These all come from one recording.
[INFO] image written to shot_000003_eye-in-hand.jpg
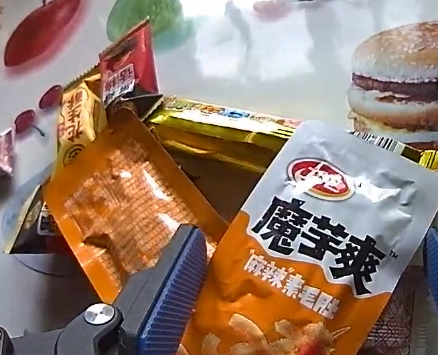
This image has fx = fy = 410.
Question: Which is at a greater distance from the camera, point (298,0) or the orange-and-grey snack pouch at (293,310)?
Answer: Point (298,0).

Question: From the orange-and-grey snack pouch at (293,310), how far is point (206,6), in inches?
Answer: About 7.4 inches.

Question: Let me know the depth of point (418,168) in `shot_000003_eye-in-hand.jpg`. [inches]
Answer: About 4.7 inches.

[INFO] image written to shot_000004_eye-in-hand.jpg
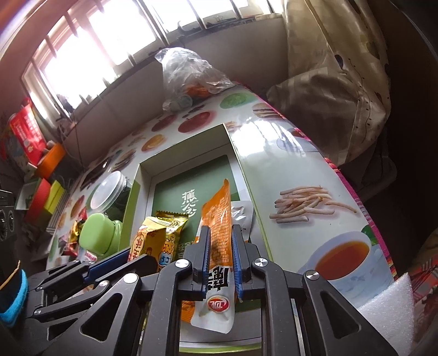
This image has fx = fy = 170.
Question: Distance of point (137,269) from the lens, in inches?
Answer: About 4.1 inches.

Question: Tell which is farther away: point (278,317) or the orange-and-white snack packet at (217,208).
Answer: The orange-and-white snack packet at (217,208).

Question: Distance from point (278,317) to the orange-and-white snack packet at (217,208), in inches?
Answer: About 4.4 inches.

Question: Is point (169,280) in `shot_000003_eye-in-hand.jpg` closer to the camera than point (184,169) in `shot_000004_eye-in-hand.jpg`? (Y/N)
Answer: Y.

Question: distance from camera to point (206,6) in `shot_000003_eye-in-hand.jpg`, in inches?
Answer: About 9.2 inches.

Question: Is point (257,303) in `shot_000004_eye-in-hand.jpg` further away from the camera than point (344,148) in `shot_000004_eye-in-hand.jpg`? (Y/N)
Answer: N.

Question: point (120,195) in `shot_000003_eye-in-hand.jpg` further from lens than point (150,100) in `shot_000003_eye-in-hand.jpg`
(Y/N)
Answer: N.

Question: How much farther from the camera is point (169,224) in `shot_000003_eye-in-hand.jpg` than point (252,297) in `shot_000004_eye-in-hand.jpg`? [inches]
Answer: 2.8 inches.

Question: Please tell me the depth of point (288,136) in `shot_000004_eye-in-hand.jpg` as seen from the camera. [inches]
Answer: About 8.1 inches.

